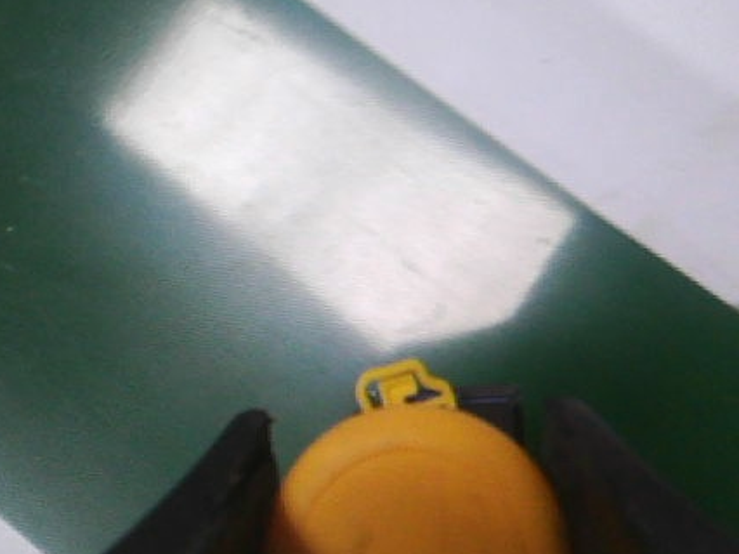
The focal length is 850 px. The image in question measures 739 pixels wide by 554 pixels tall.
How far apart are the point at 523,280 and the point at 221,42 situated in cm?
10.0

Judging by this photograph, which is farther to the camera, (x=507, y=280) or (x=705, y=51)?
(x=705, y=51)

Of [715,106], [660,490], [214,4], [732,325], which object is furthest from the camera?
[715,106]

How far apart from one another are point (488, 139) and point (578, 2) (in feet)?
0.336

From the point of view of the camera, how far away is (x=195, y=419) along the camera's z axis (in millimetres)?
216

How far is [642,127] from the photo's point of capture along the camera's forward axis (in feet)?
0.914

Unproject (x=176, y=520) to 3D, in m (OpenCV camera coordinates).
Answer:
(-0.019, 0.024, 0.088)

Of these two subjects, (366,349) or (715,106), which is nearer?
(366,349)

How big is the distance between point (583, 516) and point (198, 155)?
0.156 meters

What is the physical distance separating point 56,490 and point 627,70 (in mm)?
213

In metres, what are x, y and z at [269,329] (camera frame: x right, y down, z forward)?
(-0.025, 0.013, 0.216)

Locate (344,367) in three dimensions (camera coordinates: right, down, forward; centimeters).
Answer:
(-0.6, 2.2, 21.3)

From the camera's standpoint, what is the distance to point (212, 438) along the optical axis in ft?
0.706

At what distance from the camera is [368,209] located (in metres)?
0.215

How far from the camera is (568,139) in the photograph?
28.0cm

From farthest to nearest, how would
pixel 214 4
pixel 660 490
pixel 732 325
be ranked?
pixel 214 4 > pixel 732 325 > pixel 660 490

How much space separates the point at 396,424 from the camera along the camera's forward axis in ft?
0.340

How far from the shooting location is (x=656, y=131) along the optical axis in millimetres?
278

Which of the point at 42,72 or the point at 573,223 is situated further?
the point at 42,72

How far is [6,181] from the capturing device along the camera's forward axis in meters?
0.227

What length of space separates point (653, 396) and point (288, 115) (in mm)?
114

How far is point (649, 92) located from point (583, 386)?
12.2cm

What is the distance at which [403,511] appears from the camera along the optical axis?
3.87 inches
